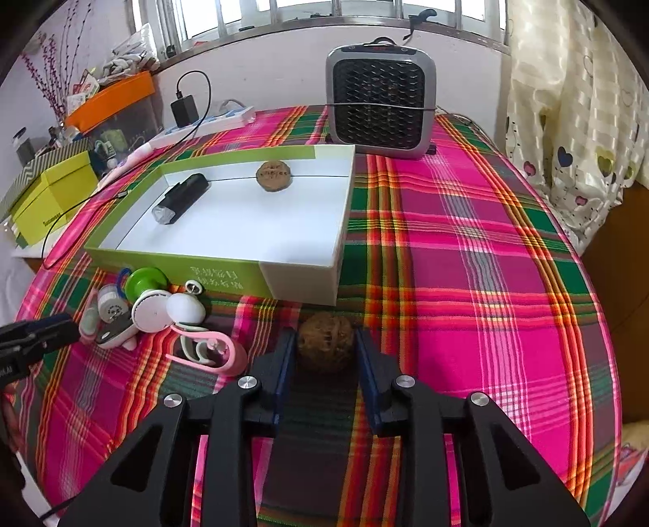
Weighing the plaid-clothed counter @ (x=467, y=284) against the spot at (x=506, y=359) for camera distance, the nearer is the spot at (x=506, y=359).
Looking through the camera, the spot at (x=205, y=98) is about 48.5 centimetres away.
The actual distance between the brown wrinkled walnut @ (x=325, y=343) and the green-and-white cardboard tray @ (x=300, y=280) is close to 3.5 centimetres.
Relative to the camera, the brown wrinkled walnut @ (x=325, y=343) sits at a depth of 10.8 centimetres.
